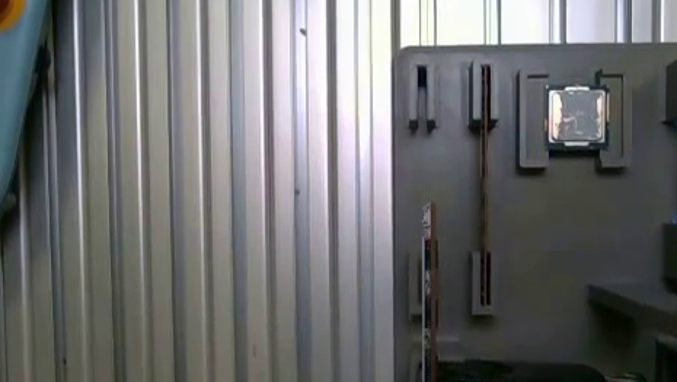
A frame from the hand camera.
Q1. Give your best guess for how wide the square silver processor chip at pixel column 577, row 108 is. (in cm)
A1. About 3.5 cm.

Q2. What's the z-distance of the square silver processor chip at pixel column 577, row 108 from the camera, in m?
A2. About 0.327 m.

